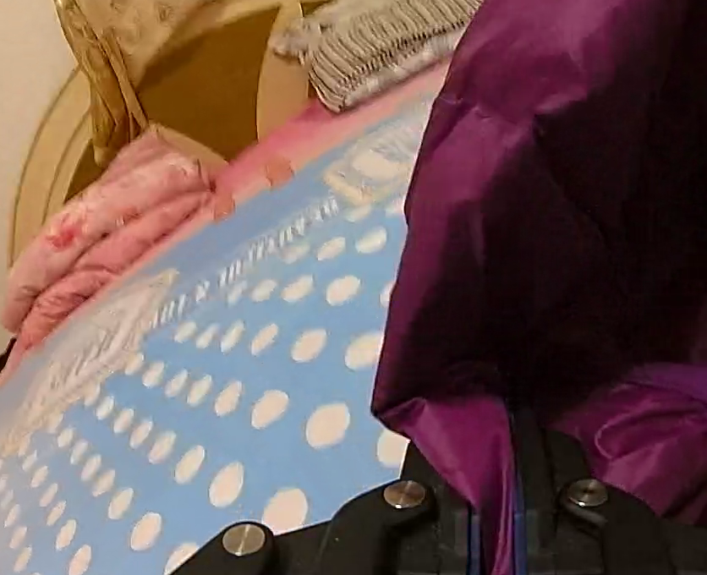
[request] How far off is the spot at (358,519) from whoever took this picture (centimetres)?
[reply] roughly 8 centimetres
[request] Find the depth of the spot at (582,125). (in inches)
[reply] roughly 3 inches
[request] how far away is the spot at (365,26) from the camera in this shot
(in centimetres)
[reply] roughly 118 centimetres
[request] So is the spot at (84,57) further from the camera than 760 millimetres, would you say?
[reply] yes
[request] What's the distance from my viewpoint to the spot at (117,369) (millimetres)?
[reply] roughly 551 millimetres
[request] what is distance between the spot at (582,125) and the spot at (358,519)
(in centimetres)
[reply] roughly 8 centimetres
